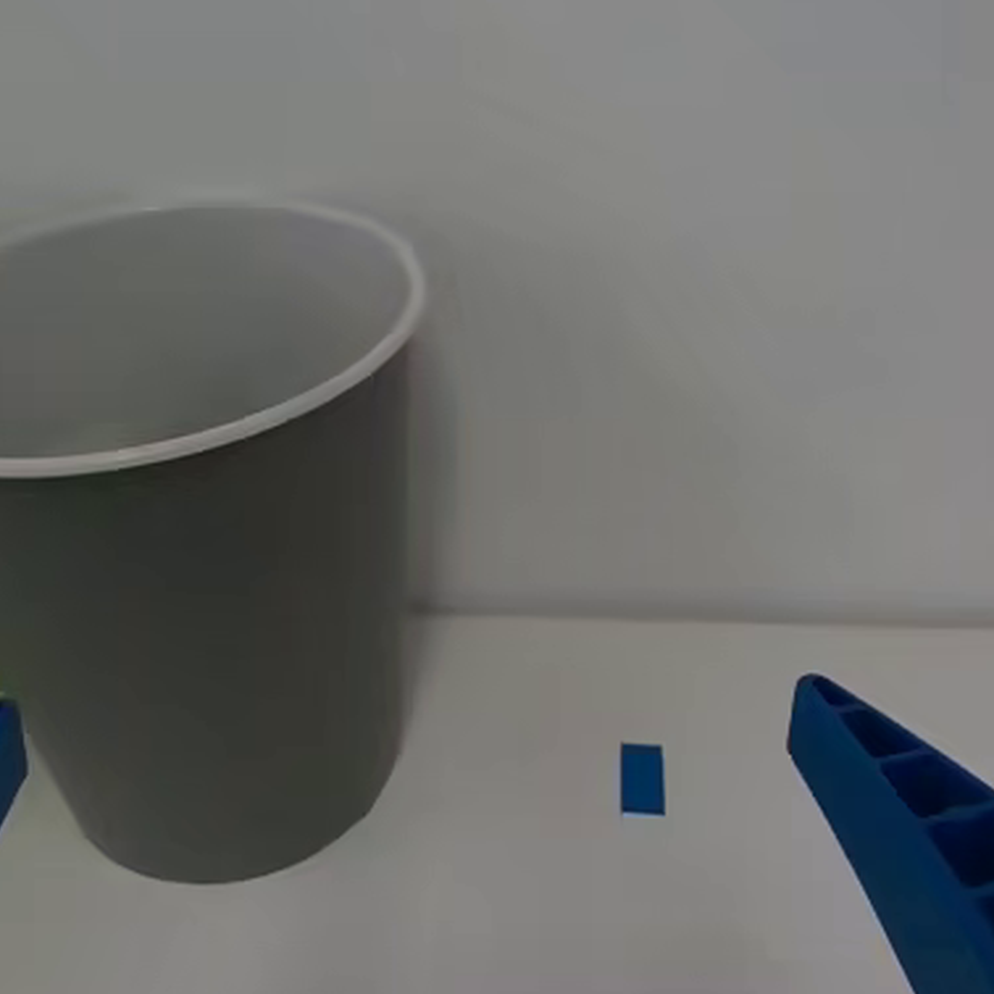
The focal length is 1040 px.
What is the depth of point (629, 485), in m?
0.506
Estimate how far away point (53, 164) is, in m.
0.458
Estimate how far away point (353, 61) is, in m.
0.416
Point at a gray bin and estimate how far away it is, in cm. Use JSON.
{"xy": [182, 503], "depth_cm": 30.1}
